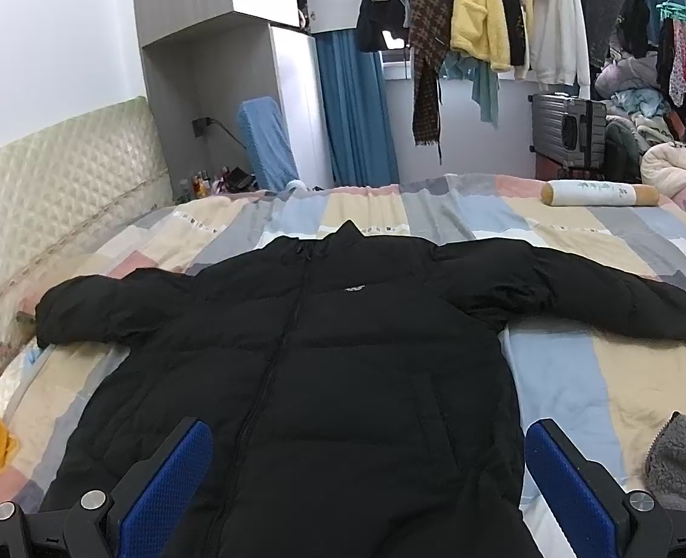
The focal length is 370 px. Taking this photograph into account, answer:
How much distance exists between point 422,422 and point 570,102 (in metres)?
1.936

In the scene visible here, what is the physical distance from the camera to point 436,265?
612 millimetres

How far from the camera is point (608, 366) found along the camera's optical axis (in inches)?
15.60

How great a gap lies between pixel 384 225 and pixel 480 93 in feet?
4.243

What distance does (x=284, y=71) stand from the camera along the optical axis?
155.0cm

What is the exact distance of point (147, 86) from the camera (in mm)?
1242

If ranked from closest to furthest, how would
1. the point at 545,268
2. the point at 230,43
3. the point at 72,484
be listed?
the point at 72,484 → the point at 545,268 → the point at 230,43

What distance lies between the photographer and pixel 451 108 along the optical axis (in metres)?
2.179

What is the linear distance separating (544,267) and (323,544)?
1.553 feet

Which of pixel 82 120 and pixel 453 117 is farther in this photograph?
pixel 453 117

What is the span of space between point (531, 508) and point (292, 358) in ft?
1.097

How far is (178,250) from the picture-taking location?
37.03 inches

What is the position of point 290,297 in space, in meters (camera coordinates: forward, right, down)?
(0.634, -0.090, 0.030)

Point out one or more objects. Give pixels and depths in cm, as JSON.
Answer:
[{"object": "white bolster", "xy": [599, 194], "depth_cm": 84.6}]

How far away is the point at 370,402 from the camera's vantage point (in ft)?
1.266

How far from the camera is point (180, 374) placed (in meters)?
0.462

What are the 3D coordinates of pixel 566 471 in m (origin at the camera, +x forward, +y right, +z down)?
(0.072, 0.056, 0.047)

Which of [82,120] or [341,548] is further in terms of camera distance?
[82,120]
